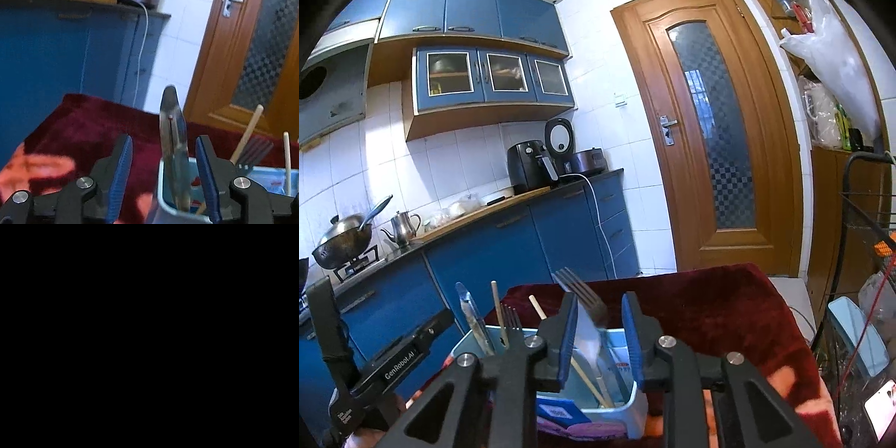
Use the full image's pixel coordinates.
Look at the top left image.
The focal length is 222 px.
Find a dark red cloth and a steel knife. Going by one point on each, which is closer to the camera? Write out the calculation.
Dark red cloth: pixel (85, 124), depth ≈ 35.4 cm
Steel knife: pixel (172, 138), depth ≈ 15.6 cm
Compare the depths: 15.6 < 35.4
Answer: steel knife
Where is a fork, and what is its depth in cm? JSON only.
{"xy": [257, 149], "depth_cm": 16.5}
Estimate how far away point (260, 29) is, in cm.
126.8
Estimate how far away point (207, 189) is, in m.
0.084
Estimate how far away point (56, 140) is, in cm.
29.2
